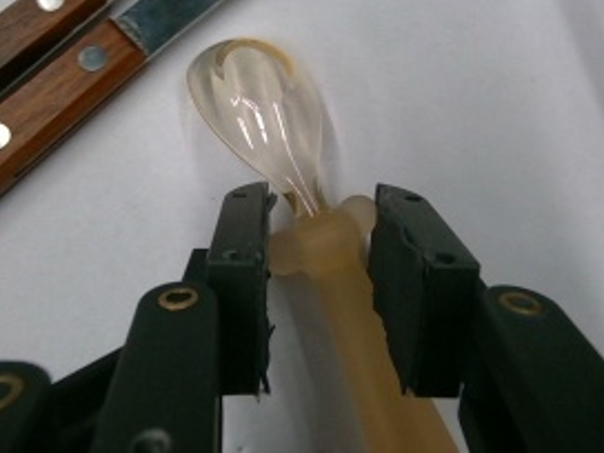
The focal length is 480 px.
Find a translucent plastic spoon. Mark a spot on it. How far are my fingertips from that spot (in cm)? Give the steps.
Where the fingertips would meet: at (310, 224), depth ≈ 11.2 cm
Translucent plastic spoon: at (254, 96), depth ≈ 9.5 cm
Ahead = object depth − fingertip depth = 9.5 − 11.2 = -1.7 cm
Right of the fingertips ≈ -1.2 cm
Down from the fingertips ≈ -2.6 cm
Straight-line distance = √(ahead² + right² + down²) = √((-1.7)² + (-1.2)² + (-2.6)²) = 3.3 cm
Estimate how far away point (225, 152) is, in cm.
9.7
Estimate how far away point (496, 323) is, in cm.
6.4
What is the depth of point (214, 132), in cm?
10.2
